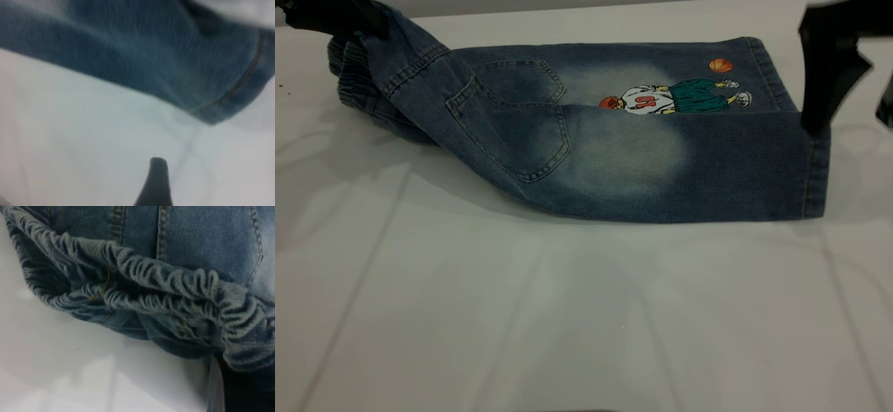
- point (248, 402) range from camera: 85 mm
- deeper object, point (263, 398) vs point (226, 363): Point (226, 363)
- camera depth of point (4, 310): 162 mm
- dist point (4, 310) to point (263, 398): 147 mm
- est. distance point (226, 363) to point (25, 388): 125 mm
